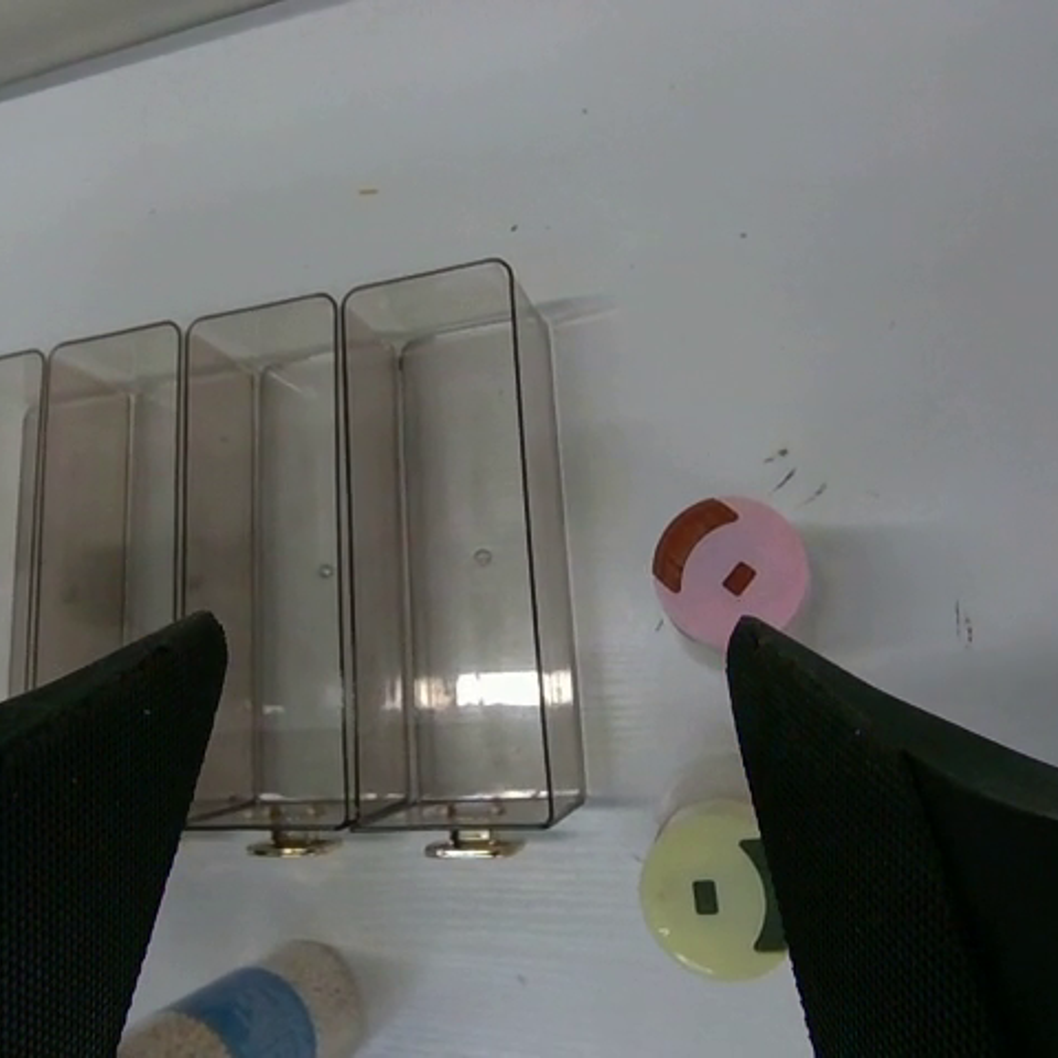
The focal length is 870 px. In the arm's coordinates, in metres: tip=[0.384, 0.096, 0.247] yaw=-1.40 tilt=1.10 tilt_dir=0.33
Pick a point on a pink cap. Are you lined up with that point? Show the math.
Pink cap: at (730, 560)
Where the gripper would land if lowered straight down: (668, 673)
Gap right in the image ≈ 0.036 m
Gap up in the image ≈ 0.030 m
Image right, in the arm's axes = (cos(yaw), sin(yaw)) = (cos(-1.40), sin(-1.40)) = (0.170, -0.985)
Image up, in the arm's axes = (-sin(yaw), cos(yaw)) = (0.985, 0.170)
Move = gap right · image right + gap up · image up = 0.036 · (0.170, -0.985) + 0.030 · (0.985, 0.170) = (0.036, -0.030) m
Target = tip + move = (0.384, 0.096) + (0.036, -0.030) = (0.420, 0.066) m
Distance to move = √(0.036² + (-0.030)²) = 0.047 m
Lined up (within 0.02 m)? 0.047 ≥ 0.02, so no
